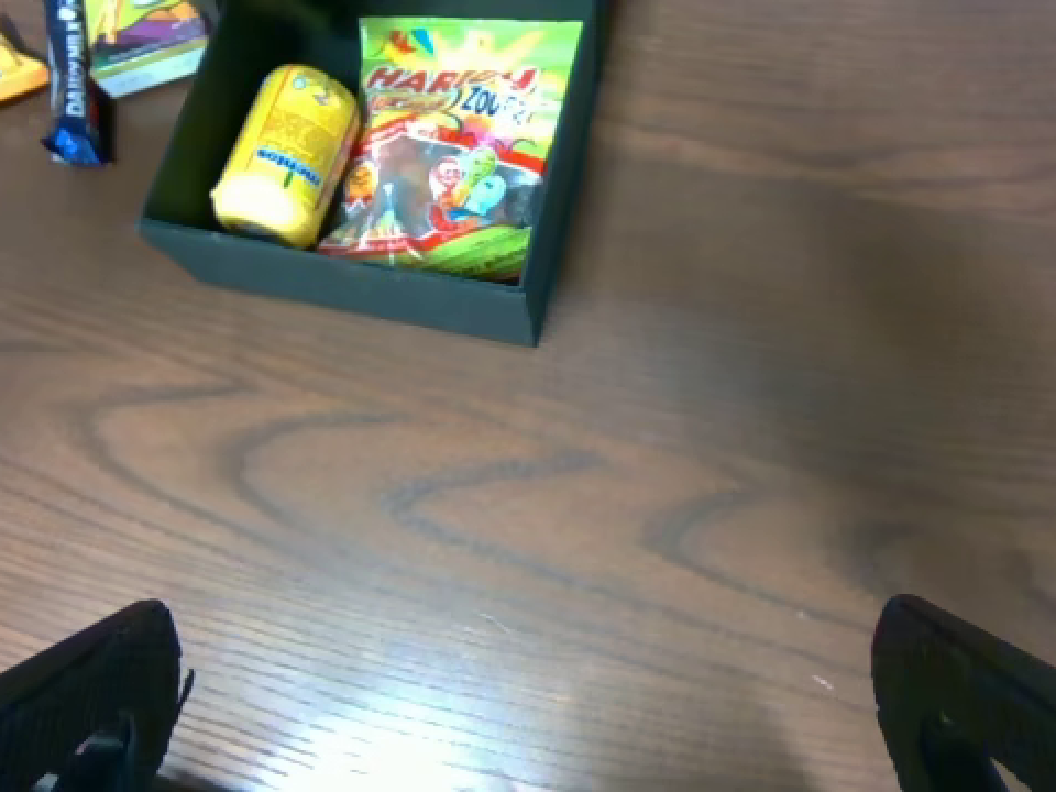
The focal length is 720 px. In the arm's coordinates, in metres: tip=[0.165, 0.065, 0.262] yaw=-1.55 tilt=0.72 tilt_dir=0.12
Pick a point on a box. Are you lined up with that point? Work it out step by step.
Box: pixel (405, 293)
Spot straight below the gripper: (561, 618)
Gap right in the image: about -0.075 m
Gap up in the image: about 0.155 m
Image right, in the arm's axes = (cos(yaw), sin(yaw)) = (cos(-1.55), sin(-1.55)) = (0.021, -1.000)
Image up, in the arm's axes = (-sin(yaw), cos(yaw)) = (1.000, 0.021)
Move = gap right * image right + gap up * image up = -0.075 * (0.021, -1.000) + 0.155 * (1.000, 0.021) = (0.153, 0.078) m
Goal = tip + move = (0.165, 0.065) + (0.153, 0.078) = (0.318, 0.143) m
Length of the move = sqrt(0.153^2 + 0.078^2) = 0.172 m
Lined up (within 0.02 m)? 0.172 >= 0.02, so no
